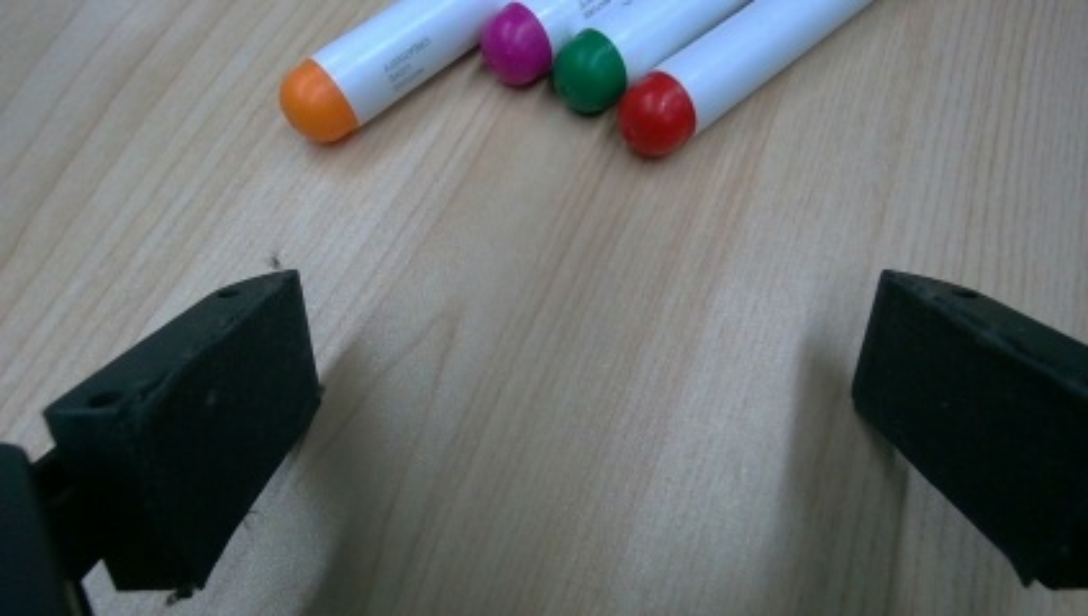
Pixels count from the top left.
The green-capped marker @ [591, 70] measures 0.5in across.
The estimated depth of the green-capped marker @ [591, 70] from the camera is 4.2in.
Relative to the camera, the purple marker @ [535, 26] sits at a depth of 4.3in.
